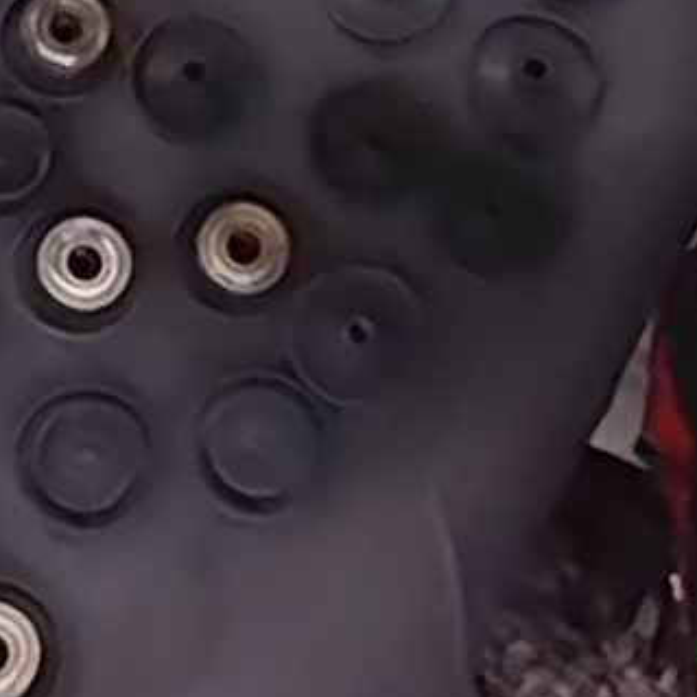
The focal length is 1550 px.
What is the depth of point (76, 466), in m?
0.36
